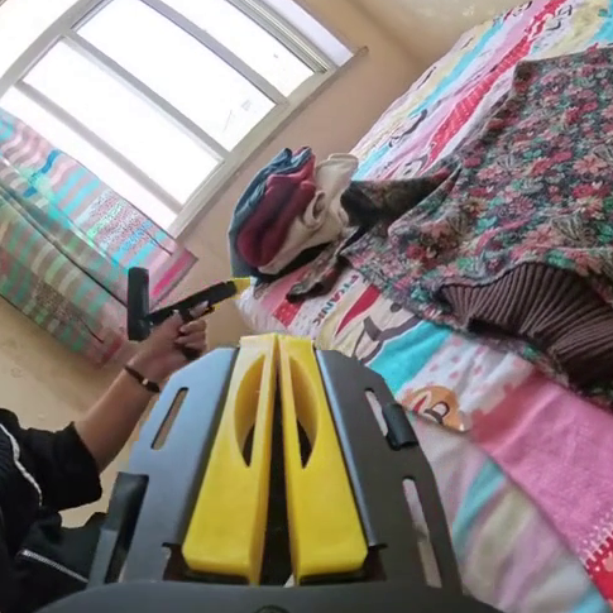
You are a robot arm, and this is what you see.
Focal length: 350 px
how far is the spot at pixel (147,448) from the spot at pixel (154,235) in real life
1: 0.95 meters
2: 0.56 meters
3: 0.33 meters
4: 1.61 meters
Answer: 4
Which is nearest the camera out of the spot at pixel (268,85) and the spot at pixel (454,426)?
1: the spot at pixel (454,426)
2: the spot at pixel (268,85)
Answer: 1
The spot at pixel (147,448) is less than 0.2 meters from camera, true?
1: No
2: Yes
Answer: 2
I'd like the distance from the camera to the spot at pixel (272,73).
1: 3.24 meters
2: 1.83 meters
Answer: 2
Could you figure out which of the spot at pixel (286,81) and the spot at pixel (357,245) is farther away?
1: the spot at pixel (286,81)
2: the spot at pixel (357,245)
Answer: 1
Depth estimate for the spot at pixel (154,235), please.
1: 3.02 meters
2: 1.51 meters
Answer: 2
